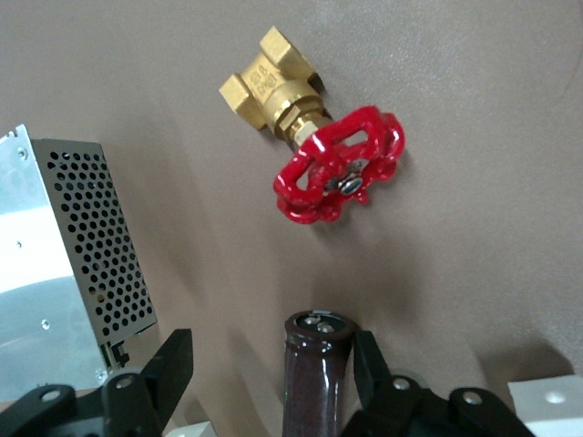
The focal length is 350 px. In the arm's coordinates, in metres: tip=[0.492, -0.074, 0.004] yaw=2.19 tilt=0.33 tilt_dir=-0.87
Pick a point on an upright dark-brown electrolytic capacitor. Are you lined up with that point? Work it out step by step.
Upright dark-brown electrolytic capacitor: at (314, 382)
Spot straight below the gripper: (281, 344)
Error right in the picture ≈ 0.024 m
Error up in the picture ≈ -0.001 m
Picture right, in the arm's axes = (cos(yaw), sin(yaw)) = (cos(2.19), sin(2.19)) = (-0.580, 0.814)
Picture up, in the arm's axes = (-sin(yaw), cos(yaw)) = (-0.814, -0.580)
Move = error right · picture right + error up · picture up = 0.024 · (-0.580, 0.814) + (-0.001) · (-0.814, -0.580) = (-0.013, 0.020) m
New position = tip + move = (0.492, -0.074) + (-0.013, 0.020) = (0.479, -0.054) m
Length of the move = √((-0.013)² + 0.020²) = 0.024 m
Lined up (within 0.02 m)? 0.024 ≥ 0.02, so no
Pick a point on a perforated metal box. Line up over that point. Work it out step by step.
Perforated metal box: at (82, 264)
Spot straight below the gripper: (281, 344)
Error right in the picture ≈ -0.090 m
Error up in the picture ≈ 0.043 m
Picture right, in the arm's axes = (cos(yaw), sin(yaw)) = (cos(2.19), sin(2.19)) = (-0.580, 0.814)
Picture up, in the arm's axes = (-sin(yaw), cos(yaw)) = (-0.814, -0.580)
Move = error right · picture right + error up · picture up = -0.090 · (-0.580, 0.814) + 0.043 · (-0.814, -0.580) = (0.017, -0.098) m
New position = tip + move = (0.492, -0.074) + (0.017, -0.098) = (0.509, -0.172) m
Length of the move = √(0.017² + (-0.098)²) = 0.099 m
Lined up already (within 0.02 m)? 0.099 ≥ 0.02, so no
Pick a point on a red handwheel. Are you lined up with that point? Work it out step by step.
Red handwheel: at (337, 164)
Spot straight below the gripper: (281, 344)
Error right in the picture ≈ 0.039 m
Error up in the picture ≈ 0.085 m
Picture right, in the arm's axes = (cos(yaw), sin(yaw)) = (cos(2.19), sin(2.19)) = (-0.580, 0.814)
Picture up, in the arm's axes = (-sin(yaw), cos(yaw)) = (-0.814, -0.580)
Move = error right · picture right + error up · picture up = 0.039 · (-0.580, 0.814) + 0.085 · (-0.814, -0.580) = (-0.092, -0.018) m
New position = tip + move = (0.492, -0.074) + (-0.092, -0.018) = (0.400, -0.092) m
Length of the move = √((-0.092)² + (-0.018)²) = 0.094 m
Lined up (within 0.02 m)? 0.094 ≥ 0.02, so no
